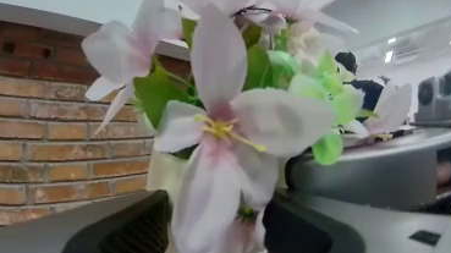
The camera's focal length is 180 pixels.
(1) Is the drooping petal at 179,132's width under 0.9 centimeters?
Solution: no
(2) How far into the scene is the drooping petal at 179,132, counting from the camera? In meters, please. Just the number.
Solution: 0.086
